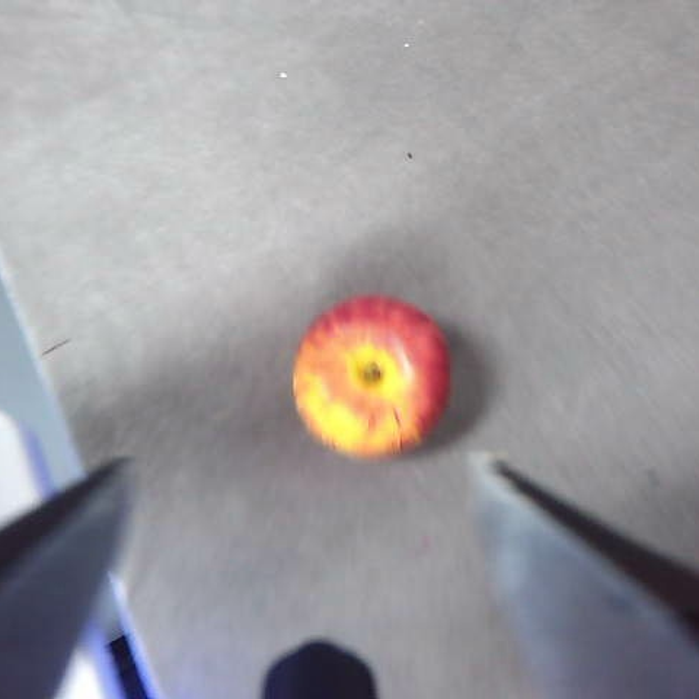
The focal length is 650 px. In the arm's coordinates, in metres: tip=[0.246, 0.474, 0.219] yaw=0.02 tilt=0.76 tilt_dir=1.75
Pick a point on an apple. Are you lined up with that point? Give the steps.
Apple: at (370, 379)
Spot straight below the gripper: (369, 554)
Error right in the picture ≈ 0.006 m
Error up in the picture ≈ 0.068 m
Picture right, in the arm's axes = (cos(yaw), sin(yaw)) = (cos(0.02), sin(0.02)) = (1.000, 0.020)
Picture up, in the arm's axes = (-sin(yaw), cos(yaw)) = (-0.020, 1.000)
Move = error right × picture right + error up × picture up = 0.006 × (1.000, 0.020) + 0.068 × (-0.020, 1.000) = (0.005, 0.068) m
Goal = tip + move = (0.246, 0.474) + (0.005, 0.068) = (0.251, 0.542) m
Distance to move = √(0.005² + 0.068²) = 0.068 m
Lined up (within 0.02 m)? 0.068 ≥ 0.02, so no
